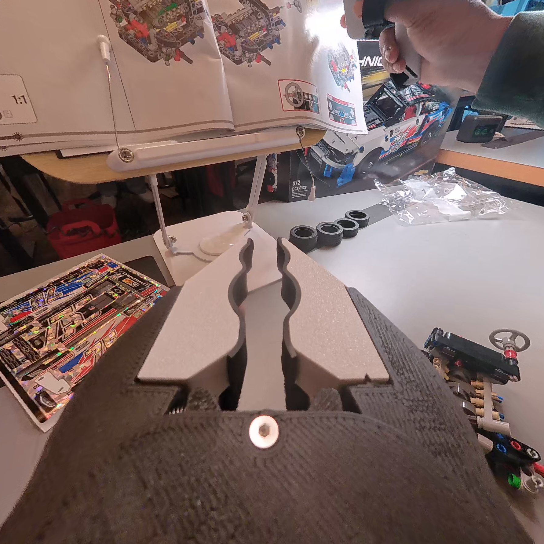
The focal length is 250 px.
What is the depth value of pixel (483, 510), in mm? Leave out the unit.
46
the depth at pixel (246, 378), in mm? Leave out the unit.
226
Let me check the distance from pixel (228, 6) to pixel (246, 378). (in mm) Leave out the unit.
356
